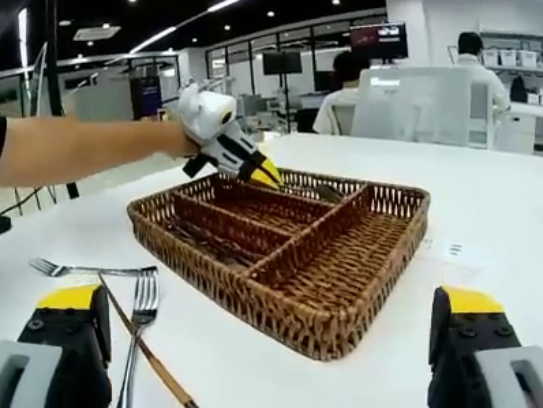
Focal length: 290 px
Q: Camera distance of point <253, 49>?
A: About 527.1 cm
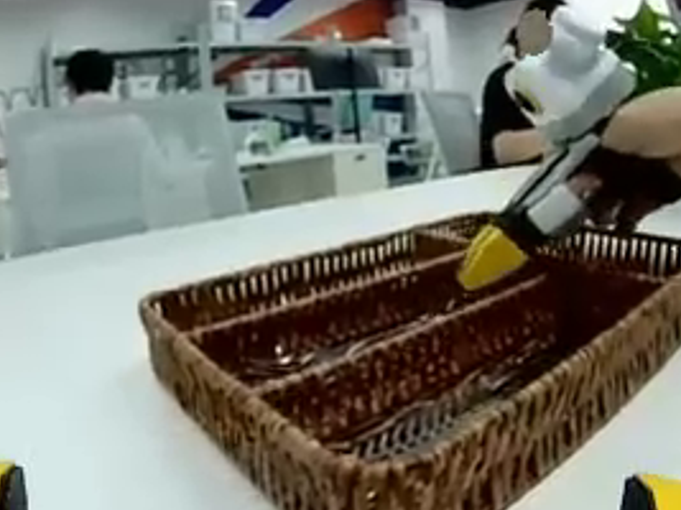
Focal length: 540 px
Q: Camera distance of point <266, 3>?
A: About 539.8 cm
